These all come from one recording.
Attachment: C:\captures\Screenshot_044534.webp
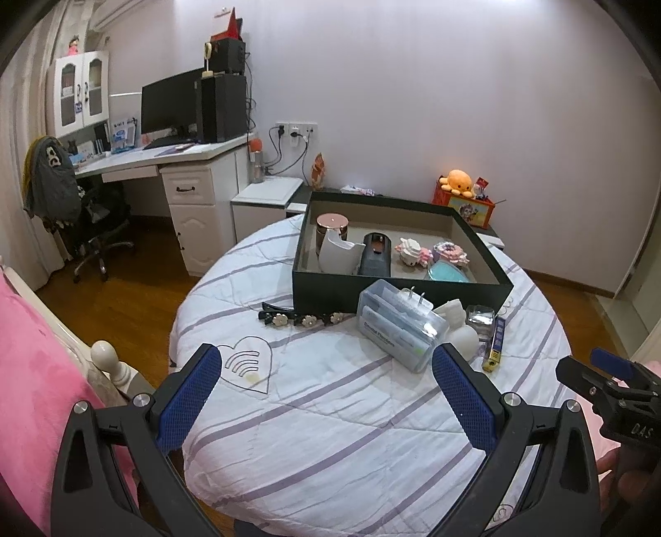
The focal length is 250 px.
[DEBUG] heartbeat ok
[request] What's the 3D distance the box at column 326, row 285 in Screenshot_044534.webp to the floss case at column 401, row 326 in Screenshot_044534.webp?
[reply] Roughly 0.089 m.
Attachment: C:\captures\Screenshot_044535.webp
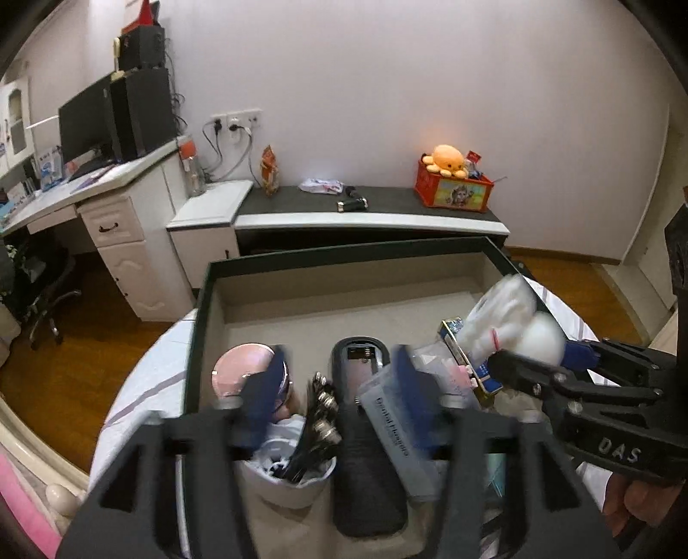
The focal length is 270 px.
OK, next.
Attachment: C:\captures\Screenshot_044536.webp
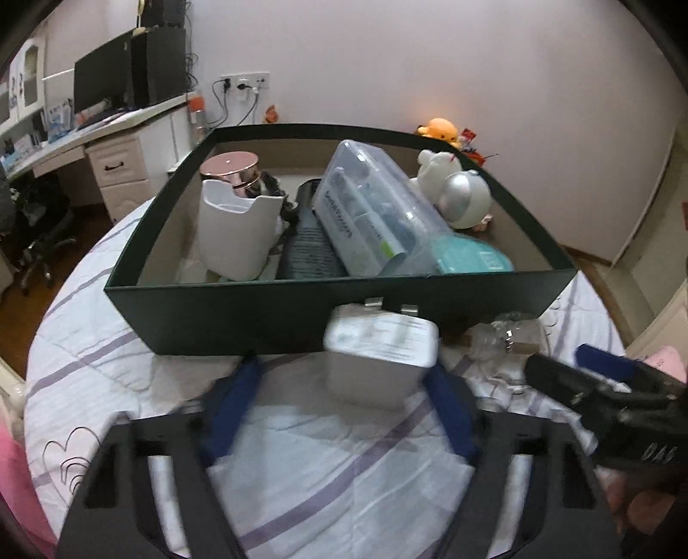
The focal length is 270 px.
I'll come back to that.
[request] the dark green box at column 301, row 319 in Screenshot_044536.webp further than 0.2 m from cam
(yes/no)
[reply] No.
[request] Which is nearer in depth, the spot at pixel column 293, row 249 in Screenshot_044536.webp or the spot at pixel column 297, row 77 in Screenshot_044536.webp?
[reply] The spot at pixel column 293, row 249 in Screenshot_044536.webp, by the look of it.
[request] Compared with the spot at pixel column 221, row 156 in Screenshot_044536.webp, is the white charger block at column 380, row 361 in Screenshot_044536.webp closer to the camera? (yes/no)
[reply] Yes.
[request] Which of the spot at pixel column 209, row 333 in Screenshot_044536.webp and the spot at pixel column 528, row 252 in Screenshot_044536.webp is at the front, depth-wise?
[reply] The spot at pixel column 209, row 333 in Screenshot_044536.webp is nearer.
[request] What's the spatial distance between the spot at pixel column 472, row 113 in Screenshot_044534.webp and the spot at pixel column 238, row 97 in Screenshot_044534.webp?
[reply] Close to 1.308 m.
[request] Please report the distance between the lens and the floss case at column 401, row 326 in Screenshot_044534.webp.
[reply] Roughly 0.228 m from the viewpoint.
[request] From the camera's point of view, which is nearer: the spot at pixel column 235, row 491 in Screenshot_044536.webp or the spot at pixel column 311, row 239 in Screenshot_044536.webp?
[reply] That would be the spot at pixel column 235, row 491 in Screenshot_044536.webp.
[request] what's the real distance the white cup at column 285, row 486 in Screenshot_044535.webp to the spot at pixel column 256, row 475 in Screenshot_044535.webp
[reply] About 0.016 m.
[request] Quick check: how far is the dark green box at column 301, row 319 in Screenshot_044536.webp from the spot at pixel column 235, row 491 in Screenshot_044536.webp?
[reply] Best guess: 0.084 m.
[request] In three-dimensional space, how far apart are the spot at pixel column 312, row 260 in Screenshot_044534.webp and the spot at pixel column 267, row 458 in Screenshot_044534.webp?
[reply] 0.268 m or so.
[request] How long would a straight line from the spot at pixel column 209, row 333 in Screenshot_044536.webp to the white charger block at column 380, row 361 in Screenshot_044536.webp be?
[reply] It's about 0.075 m.
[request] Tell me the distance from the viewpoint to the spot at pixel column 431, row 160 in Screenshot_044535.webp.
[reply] Its depth is about 1.017 m.
